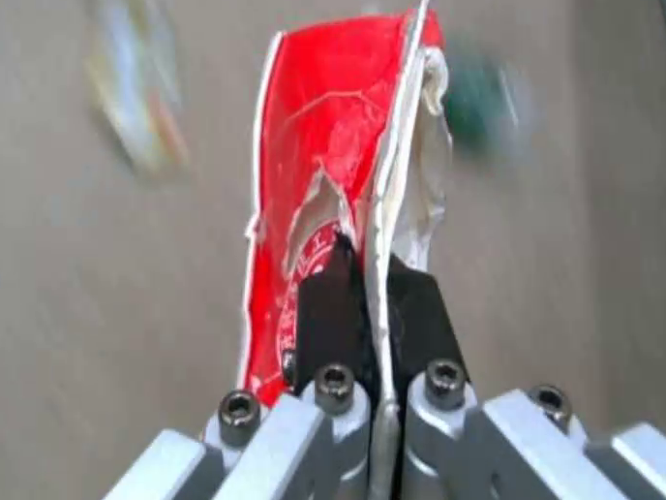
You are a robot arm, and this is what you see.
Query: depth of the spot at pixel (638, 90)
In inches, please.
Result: 21.6
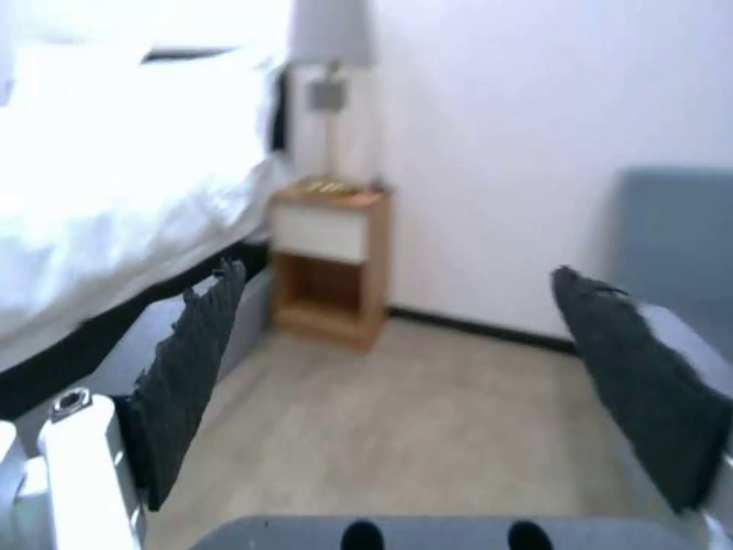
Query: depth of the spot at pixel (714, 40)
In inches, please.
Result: 45.6
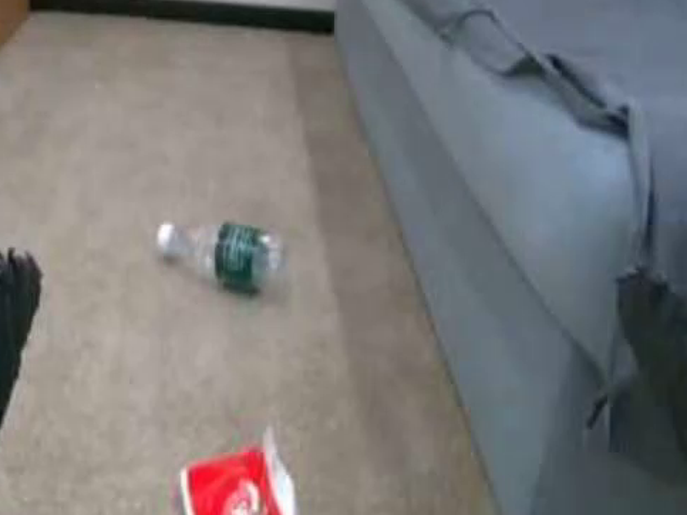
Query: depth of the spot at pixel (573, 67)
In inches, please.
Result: 23.1
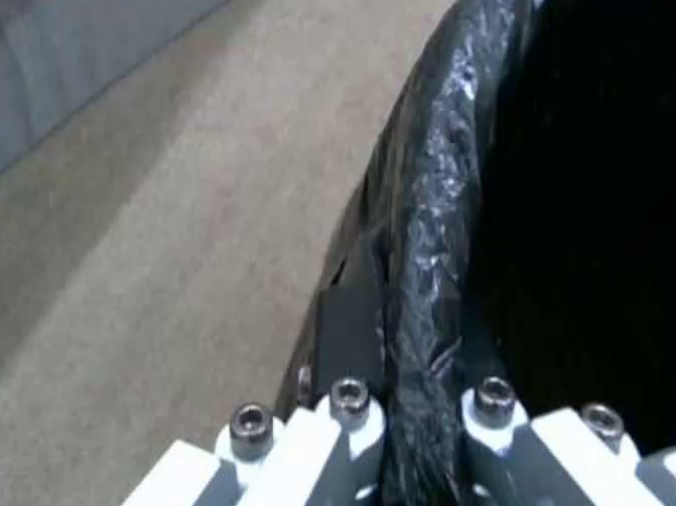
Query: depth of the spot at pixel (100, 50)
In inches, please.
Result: 20.9
